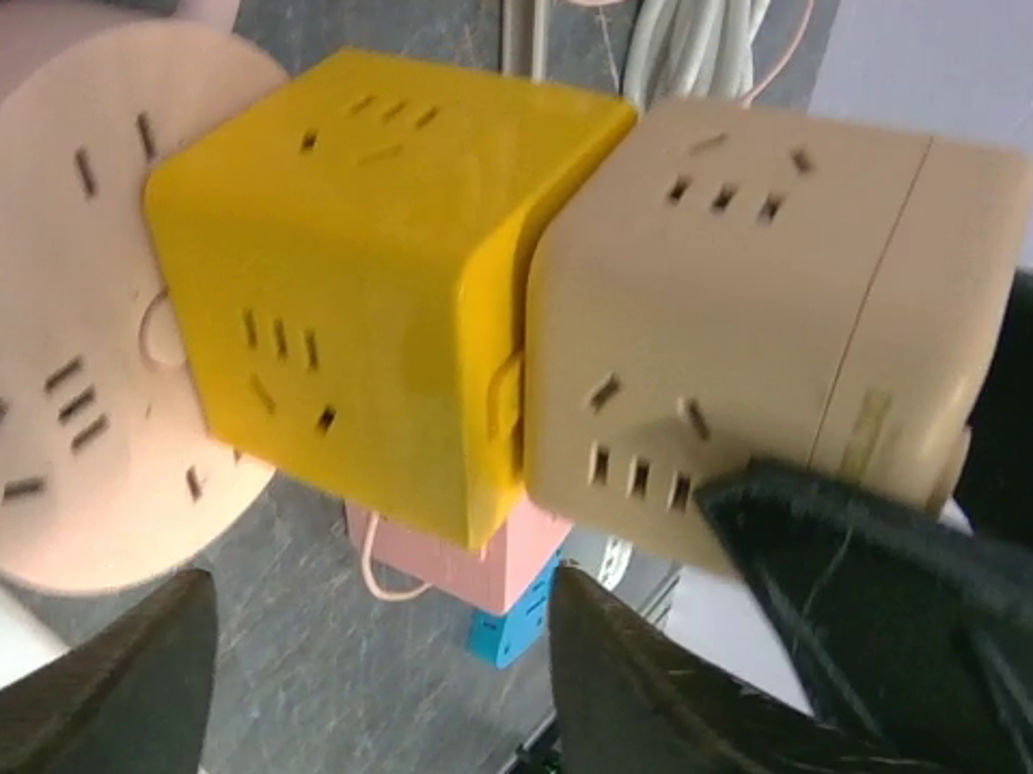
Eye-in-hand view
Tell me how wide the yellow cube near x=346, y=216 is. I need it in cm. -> ~6.1 centimeters.
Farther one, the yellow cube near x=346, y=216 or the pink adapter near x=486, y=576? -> The pink adapter.
